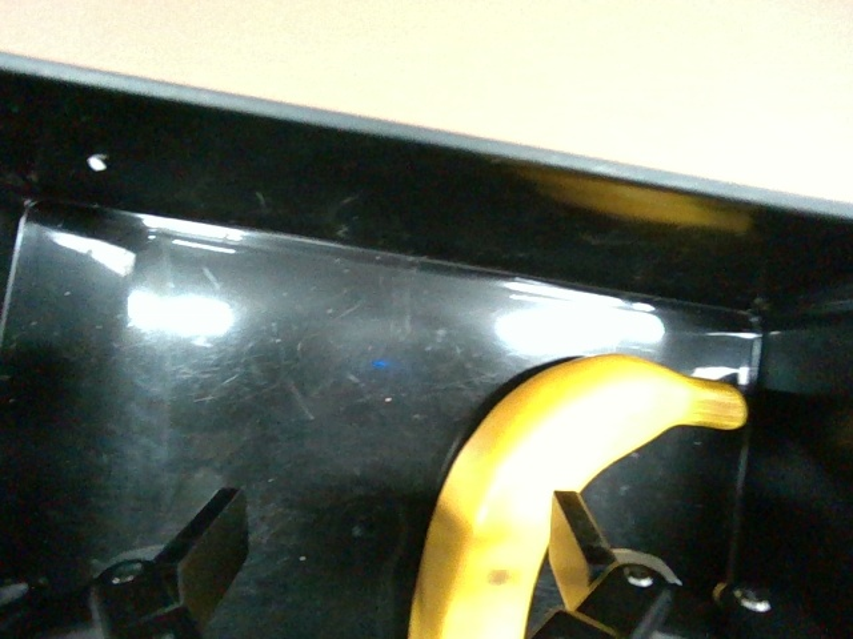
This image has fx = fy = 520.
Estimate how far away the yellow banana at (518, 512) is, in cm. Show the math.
True size ≈ 12.8 cm
Endpoints: (411, 616), (666, 369)
Size in the image = √((666 − 411)² + (616 − 369)²) = 355 px
Distance from the camera = focal length × true size ÷ size in the image = 520 × 12.8 ÷ 355 = 18.7 cm
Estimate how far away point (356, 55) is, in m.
0.21
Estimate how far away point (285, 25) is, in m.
0.21
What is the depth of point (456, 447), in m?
0.20
